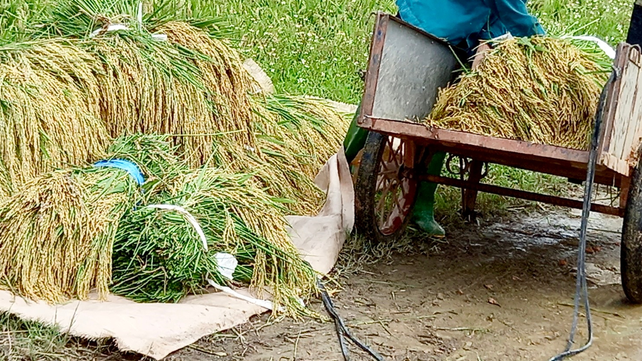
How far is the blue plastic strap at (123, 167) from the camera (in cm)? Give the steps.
Edge pixels: (95, 162), (144, 182)
Actual size ≈ 20.4 cm
Size in pixels = √((144 − 95)² + (182 − 162)²) = 53 px
Focal length ≈ 980 px
Depth = focal length × actual size ÷ size in pixels = 980 × 20.4 ÷ 53 = 377.2 cm
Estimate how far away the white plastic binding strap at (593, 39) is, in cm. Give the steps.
Edge pixels: (562, 35), (615, 57)
Actual size ≈ 23.1 cm
Size in pixels = √((615 − 562)² + (57 − 35)²) = 57 px
Depth = focal length × actual size ÷ size in pixels = 980 × 23.1 ÷ 57 = 397.2 cm
